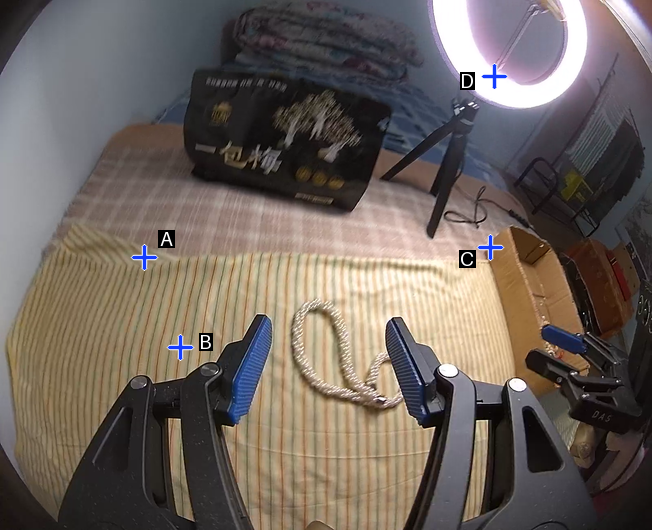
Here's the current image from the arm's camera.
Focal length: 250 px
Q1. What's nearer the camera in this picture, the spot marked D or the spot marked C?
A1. spot marked D

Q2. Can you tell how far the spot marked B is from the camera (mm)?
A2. 178

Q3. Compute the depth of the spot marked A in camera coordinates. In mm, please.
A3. 208

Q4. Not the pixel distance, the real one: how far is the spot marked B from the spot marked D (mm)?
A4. 440

